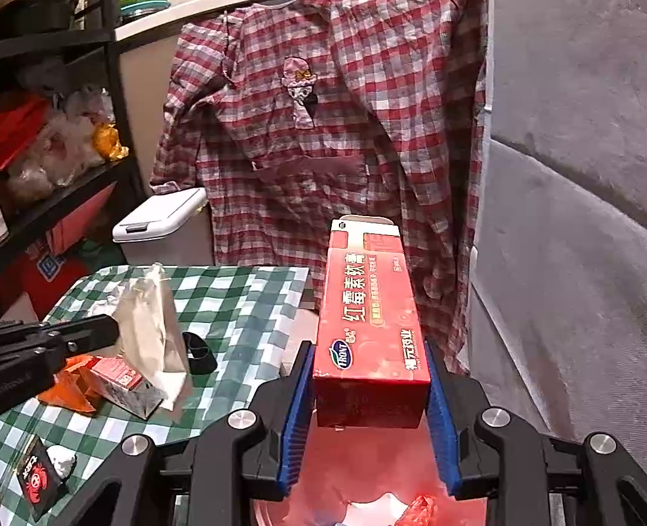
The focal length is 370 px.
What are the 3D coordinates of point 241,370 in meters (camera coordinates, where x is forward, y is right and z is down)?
(0.402, -0.096, 0.123)

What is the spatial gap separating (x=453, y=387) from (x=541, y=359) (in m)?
0.218

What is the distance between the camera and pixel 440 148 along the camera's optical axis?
44.4 cm

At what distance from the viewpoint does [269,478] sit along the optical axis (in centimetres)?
6.4

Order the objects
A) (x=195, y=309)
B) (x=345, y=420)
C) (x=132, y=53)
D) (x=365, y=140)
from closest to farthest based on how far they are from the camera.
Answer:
(x=345, y=420) < (x=195, y=309) < (x=365, y=140) < (x=132, y=53)

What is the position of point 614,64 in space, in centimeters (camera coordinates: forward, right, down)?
(12.7, 15.2, -11.0)

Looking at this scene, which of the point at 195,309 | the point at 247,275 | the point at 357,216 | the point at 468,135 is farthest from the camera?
the point at 247,275

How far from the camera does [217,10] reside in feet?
2.294

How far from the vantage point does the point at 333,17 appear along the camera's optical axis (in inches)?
20.41

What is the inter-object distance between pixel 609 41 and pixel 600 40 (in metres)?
0.010

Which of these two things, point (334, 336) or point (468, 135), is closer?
point (334, 336)

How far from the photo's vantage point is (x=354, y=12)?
48.1cm

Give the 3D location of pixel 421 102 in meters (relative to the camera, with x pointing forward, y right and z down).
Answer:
(0.432, 0.124, -0.211)

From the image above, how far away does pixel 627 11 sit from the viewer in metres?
0.100

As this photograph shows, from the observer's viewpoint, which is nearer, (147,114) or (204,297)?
(204,297)

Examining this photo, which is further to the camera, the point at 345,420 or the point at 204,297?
the point at 204,297

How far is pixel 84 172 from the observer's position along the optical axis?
808 millimetres

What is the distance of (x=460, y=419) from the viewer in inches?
3.01

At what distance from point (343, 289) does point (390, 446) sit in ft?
1.327

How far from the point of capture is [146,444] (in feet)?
0.224

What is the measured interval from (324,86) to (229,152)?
0.338 meters

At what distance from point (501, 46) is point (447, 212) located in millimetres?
250

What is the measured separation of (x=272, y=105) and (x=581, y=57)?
677 millimetres
